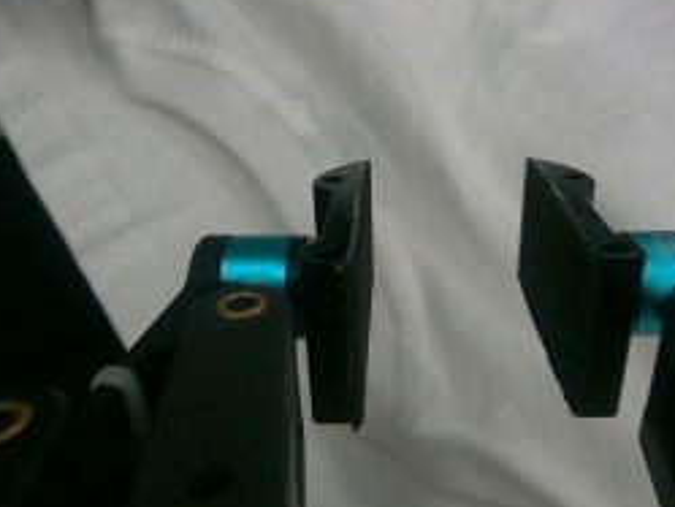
Question: Which is nearer in depth, point column 332, row 28 or point column 164, row 364? Tell me briefly.
Answer: The closer one is point column 164, row 364.

Question: What distance is point column 500, row 226 from the camera at? (in centimetres) Tell me briefly.
Answer: It's about 17.8 cm away.

Question: Tell me whether point column 475, row 174 is closer to the camera than point column 456, row 332. Reply YES or NO.
Answer: NO

Question: How far do you reckon point column 332, row 28 is from point column 500, row 226? (in centimetres) Tell me briefly.
Answer: Roughly 12.6 cm in a straight line.

Question: Depth of point column 424, row 305 from the viewer? (in centimetres) Tell me briefly.
Answer: Its depth is about 16.2 cm.

Question: Give me the range from the camera to point column 128, row 88. (in centimetres) Tell me briefly.
Answer: Somewhere near 22.9 cm.

